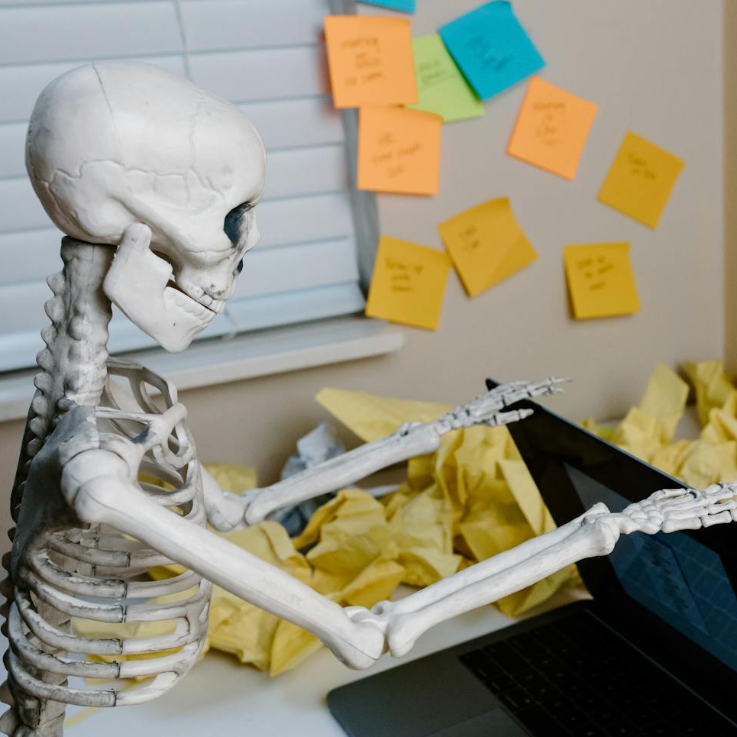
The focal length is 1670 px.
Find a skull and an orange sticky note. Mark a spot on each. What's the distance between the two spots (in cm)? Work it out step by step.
Skull: at (152, 185), depth ≈ 102.8 cm
Orange sticky note: at (551, 128), depth ≈ 160.6 cm
Difference across the image ≈ 26.6 cm
Depth difference = 160.6 - 102.8 = 57.8 cm
Distance = √(difference across the image² + depth difference²) = √(26.6² + 57.8²) = 63.6 cm
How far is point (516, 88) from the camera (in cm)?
158.0
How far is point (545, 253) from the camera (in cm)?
165.0
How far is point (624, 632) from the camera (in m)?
1.350
